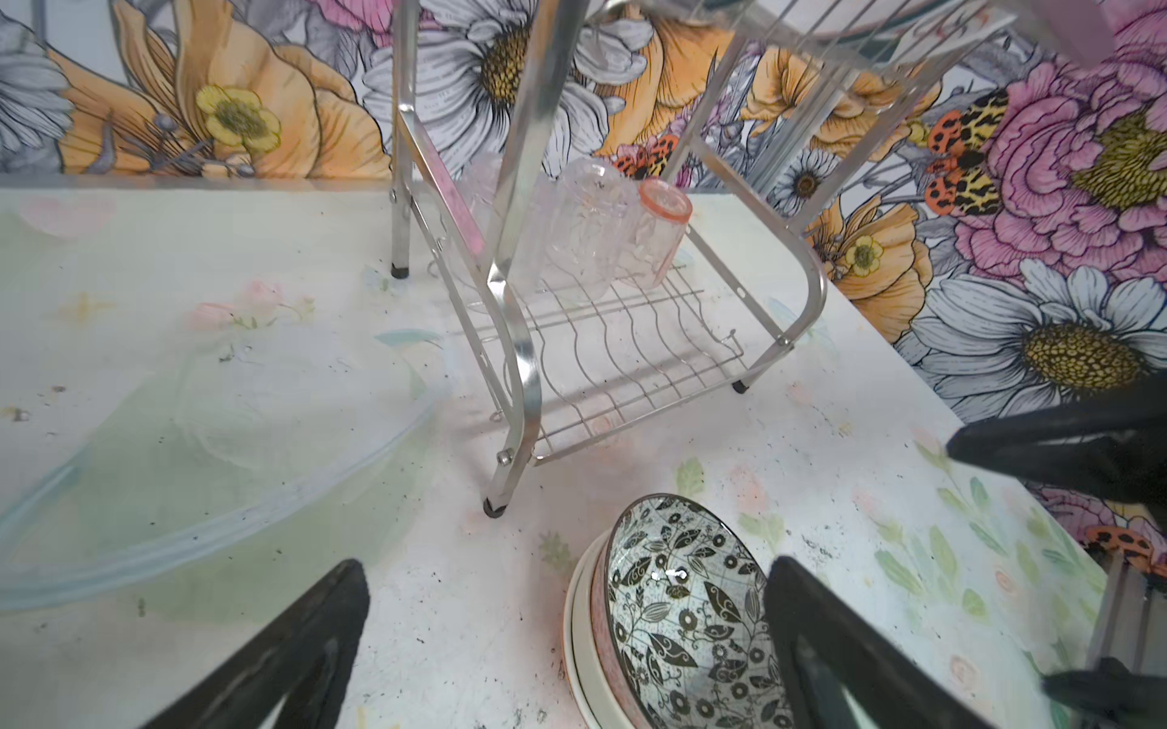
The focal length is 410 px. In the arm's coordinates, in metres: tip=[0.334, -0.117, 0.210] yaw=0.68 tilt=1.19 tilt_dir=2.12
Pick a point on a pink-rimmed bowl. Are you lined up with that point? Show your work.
Pink-rimmed bowl: pixel (596, 630)
Going straight down, the gripper lands at: (457, 669)
Error right in the image ≈ 0.052 m
Error up in the image ≈ 0.008 m
Image right, in the arm's axes = (cos(yaw), sin(yaw)) = (cos(0.68), sin(0.68)) = (0.778, 0.629)
Image up, in the arm's axes = (-sin(yaw), cos(yaw)) = (-0.629, 0.778)
Move = error right * image right + error up * image up = 0.052 * (0.778, 0.629) + 0.008 * (-0.629, 0.778) = (0.035, 0.039) m
Target = tip + move = (0.334, -0.117) + (0.035, 0.039) = (0.369, -0.078) m
Distance to move = sqrt(0.035^2 + 0.039^2) = 0.052 m
Lined up (within 0.02 m)? 0.052 >= 0.02, so no
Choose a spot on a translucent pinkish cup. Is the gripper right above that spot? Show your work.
Translucent pinkish cup: pixel (660, 232)
Going straight down, the gripper lands at: (457, 669)
Error right in the image ≈ 0.124 m
Error up in the image ≈ 0.306 m
Image right, in the arm's axes = (cos(yaw), sin(yaw)) = (cos(0.68), sin(0.68)) = (0.778, 0.629)
Image up, in the arm's axes = (-sin(yaw), cos(yaw)) = (-0.629, 0.778)
Move = error right * image right + error up * image up = 0.124 * (0.778, 0.629) + 0.306 * (-0.629, 0.778) = (-0.096, 0.316) m
Target = tip + move = (0.334, -0.117) + (-0.096, 0.316) = (0.238, 0.199) m
Distance to move = sqrt((-0.096)^2 + 0.316^2) = 0.330 m
Lined up (within 0.02 m)? 0.330 >= 0.02, so no
